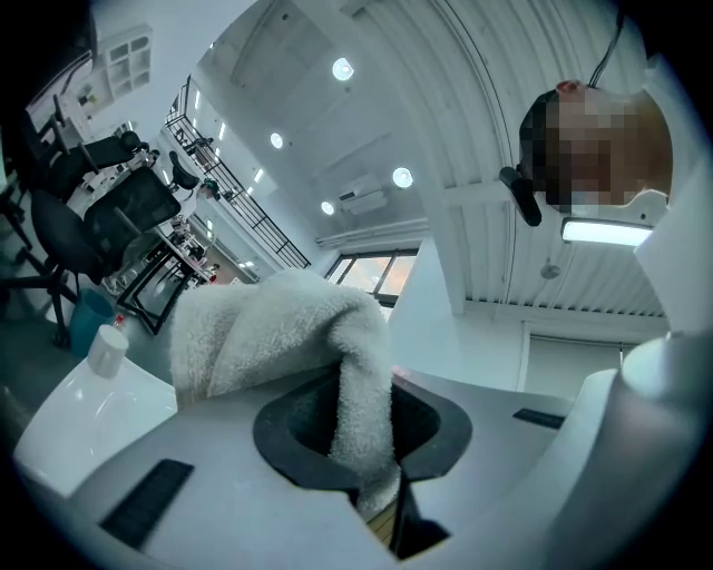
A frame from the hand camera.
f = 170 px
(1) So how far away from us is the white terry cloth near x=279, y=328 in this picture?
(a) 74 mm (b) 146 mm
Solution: a
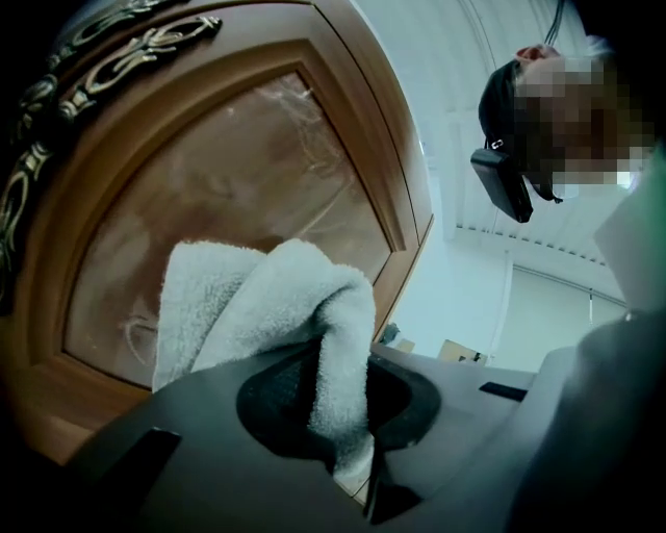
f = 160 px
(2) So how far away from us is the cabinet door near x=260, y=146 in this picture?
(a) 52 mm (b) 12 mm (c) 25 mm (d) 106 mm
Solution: a
